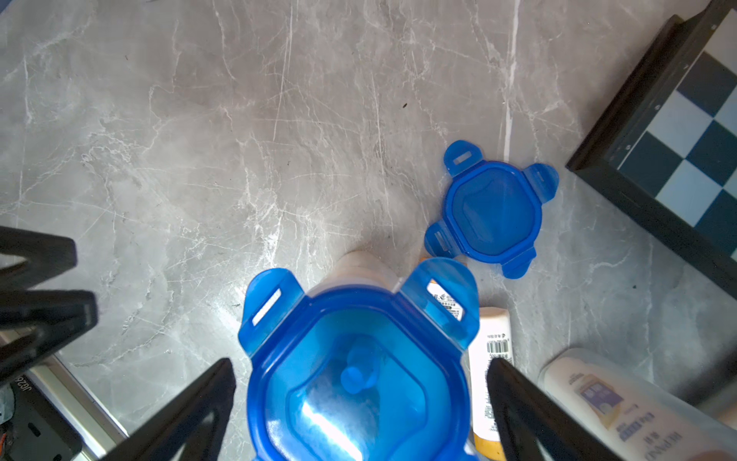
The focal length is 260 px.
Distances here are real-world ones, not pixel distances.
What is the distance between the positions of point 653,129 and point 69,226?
0.520 metres

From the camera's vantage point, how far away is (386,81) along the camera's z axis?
0.791ft

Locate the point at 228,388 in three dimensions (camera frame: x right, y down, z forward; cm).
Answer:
(-4.7, 5.4, 9.2)

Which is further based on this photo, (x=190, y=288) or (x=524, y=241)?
(x=190, y=288)

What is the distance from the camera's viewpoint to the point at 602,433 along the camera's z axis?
6.92 inches

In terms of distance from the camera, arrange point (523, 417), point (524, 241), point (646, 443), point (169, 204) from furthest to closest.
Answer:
point (169, 204) > point (524, 241) > point (646, 443) > point (523, 417)

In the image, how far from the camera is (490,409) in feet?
0.724

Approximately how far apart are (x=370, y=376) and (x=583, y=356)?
0.777ft

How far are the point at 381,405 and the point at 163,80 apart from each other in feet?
1.028

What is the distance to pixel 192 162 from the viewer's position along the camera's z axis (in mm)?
248

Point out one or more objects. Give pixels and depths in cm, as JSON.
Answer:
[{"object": "loose blue lid", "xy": [494, 209], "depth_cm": 23.1}]

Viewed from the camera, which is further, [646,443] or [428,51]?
[428,51]

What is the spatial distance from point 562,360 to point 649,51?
27.0 cm

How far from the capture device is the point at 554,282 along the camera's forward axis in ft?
0.788

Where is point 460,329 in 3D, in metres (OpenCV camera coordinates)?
(0.038, 0.037, 0.098)

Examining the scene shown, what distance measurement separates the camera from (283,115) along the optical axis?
0.802 feet

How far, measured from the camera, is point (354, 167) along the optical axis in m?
0.244

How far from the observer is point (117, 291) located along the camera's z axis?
9.96 inches
